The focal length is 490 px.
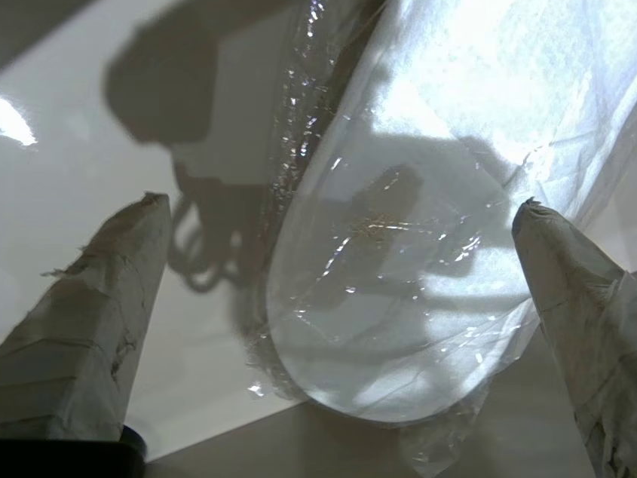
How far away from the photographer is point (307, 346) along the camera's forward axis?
0.741 feet

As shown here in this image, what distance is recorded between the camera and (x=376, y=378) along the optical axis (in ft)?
0.772

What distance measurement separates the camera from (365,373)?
0.234 meters

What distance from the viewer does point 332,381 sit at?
0.235m

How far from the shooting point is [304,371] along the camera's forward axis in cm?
23.2

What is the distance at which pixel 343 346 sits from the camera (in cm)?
22.7
